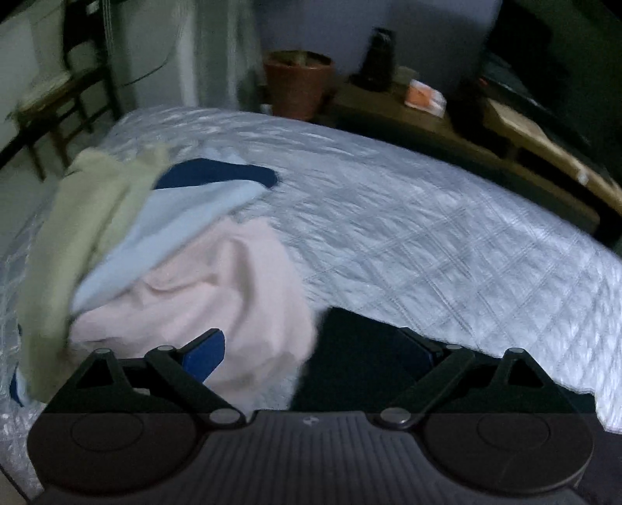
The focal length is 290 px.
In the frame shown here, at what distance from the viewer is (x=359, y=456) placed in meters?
0.047

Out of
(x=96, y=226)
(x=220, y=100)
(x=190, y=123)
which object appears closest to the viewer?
(x=96, y=226)

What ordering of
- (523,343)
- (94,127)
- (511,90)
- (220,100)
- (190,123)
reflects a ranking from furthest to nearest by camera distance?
(94,127), (220,100), (511,90), (190,123), (523,343)

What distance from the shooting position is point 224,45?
0.743m

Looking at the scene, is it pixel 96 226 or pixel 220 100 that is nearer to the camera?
pixel 96 226

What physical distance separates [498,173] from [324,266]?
0.834 m

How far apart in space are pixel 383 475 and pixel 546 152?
104.1 cm

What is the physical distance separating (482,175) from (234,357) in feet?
3.070

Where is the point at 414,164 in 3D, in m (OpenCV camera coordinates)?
(0.163, -0.154, 0.412)

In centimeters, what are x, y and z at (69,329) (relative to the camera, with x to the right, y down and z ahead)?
(-18.5, 5.1, 16.1)

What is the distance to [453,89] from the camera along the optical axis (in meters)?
0.966

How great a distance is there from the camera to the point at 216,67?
81.6cm

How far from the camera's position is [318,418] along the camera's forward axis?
60 mm

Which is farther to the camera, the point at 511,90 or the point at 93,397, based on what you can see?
the point at 511,90

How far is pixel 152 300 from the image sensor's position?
21.8cm

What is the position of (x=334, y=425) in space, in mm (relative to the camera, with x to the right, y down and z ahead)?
(6, 36, 58)

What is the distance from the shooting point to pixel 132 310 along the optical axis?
0.679 feet

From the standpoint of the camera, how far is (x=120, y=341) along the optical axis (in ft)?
0.629

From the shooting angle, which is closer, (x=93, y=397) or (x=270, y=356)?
(x=93, y=397)

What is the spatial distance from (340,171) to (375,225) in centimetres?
10.1

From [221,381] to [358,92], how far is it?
0.993 m

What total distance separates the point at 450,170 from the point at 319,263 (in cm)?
29.4

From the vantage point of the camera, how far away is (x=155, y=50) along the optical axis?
717 mm
